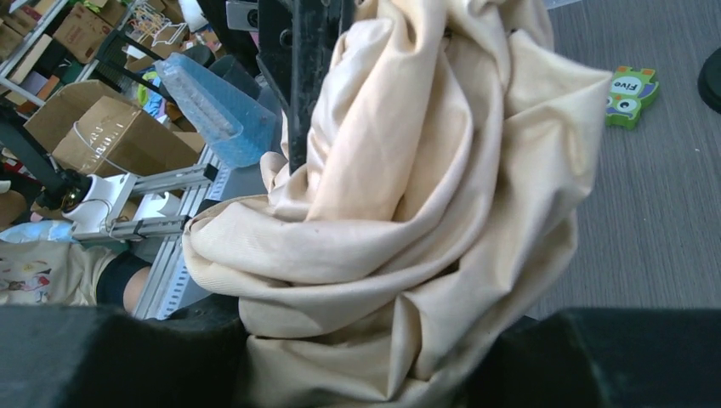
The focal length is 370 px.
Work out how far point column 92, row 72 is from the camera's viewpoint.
112.7 in, roughly.

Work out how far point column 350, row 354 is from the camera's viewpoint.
2.7 in, roughly.

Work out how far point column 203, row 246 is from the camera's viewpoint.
3.1 in, roughly.

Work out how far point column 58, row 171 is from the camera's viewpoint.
30.9 in, roughly.

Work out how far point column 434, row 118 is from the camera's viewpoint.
2.8 in, roughly.

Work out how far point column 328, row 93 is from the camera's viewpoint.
2.6 in, roughly.

